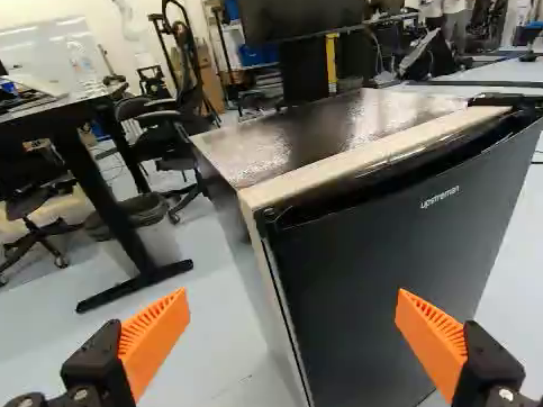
- Estimate, in the real 3D scene, the distance from point 300,206 to point 19,354.
- 59 inches
- Distance from camera to point 62,236 minus distance to point 526,289: what is it?
- 43 inches
- When you look at this picture and think about how far things are from the camera, which would you say is nearer, point 296,96 or point 241,171?
- point 241,171
- Tell me the distance between point 241,171 and point 62,236.
- 87 inches
- Am I right that point 261,210 is closer to the camera than point 19,354, or not?
- yes
- So how far is point 526,289 from point 296,96?
- 150 inches
- How far into the scene is point 300,206, counting from the camera?
- 11 inches
